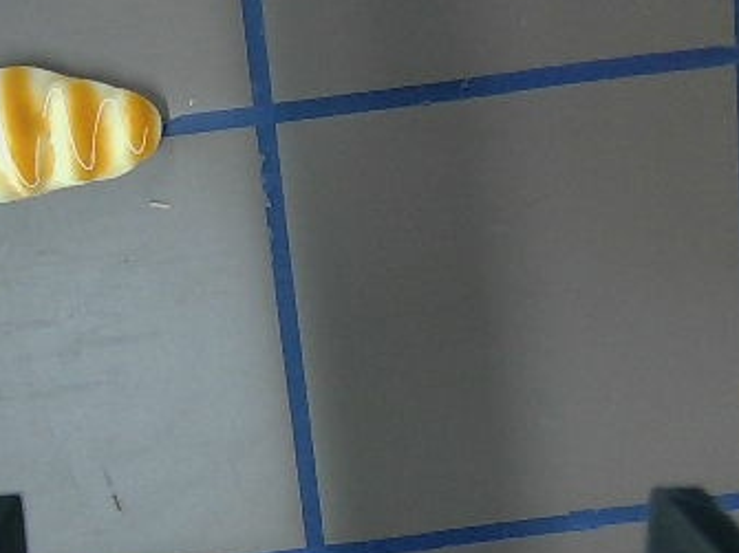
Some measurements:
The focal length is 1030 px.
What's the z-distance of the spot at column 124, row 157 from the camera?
around 47.9 cm
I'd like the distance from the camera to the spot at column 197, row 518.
around 54.8 cm
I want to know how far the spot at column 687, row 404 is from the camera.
around 56.6 cm
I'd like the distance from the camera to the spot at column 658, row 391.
around 56.3 cm
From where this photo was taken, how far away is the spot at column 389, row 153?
around 51.8 cm
